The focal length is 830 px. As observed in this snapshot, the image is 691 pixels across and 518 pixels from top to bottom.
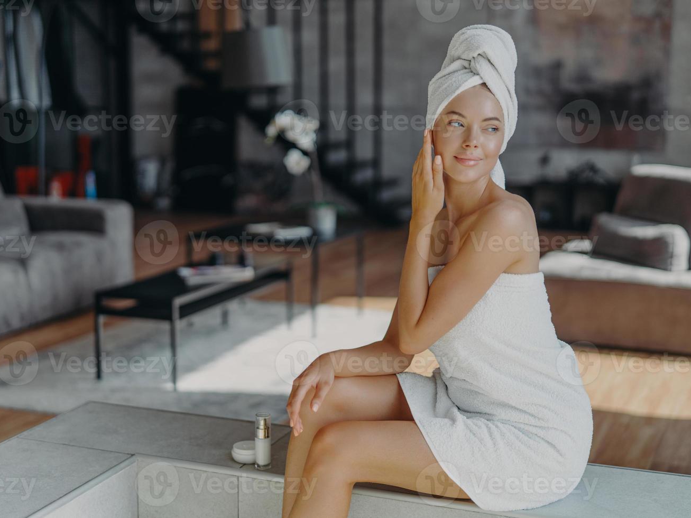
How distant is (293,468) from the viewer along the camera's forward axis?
1.71 metres

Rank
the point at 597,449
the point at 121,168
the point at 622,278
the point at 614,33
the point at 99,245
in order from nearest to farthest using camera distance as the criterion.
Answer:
the point at 597,449, the point at 622,278, the point at 99,245, the point at 614,33, the point at 121,168

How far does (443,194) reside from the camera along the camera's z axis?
1650 millimetres

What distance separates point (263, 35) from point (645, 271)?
254 centimetres

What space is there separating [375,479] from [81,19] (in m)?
7.76

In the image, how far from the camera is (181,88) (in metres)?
9.09

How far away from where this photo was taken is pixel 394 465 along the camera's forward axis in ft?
5.24

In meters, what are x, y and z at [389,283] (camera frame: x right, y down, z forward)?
(0.29, 0.16, 5.56)

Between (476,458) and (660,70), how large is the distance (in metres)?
6.97

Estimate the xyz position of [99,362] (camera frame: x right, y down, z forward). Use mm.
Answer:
(-1034, 437, 3492)

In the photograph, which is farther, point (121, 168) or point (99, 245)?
point (121, 168)

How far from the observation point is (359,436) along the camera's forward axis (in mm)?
1580

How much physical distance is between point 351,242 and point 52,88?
3311mm

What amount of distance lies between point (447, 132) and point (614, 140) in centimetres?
675

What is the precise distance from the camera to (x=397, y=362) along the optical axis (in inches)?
71.2

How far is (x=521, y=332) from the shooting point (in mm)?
1622

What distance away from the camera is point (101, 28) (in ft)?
28.5

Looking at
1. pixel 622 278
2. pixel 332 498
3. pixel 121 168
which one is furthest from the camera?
pixel 121 168

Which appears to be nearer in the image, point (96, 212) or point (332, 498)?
point (332, 498)

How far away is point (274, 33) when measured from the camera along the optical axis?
497cm

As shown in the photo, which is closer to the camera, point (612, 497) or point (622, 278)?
point (612, 497)

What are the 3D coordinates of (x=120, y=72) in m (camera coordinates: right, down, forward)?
(-2.44, -2.02, 8.99)

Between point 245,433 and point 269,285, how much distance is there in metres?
2.06
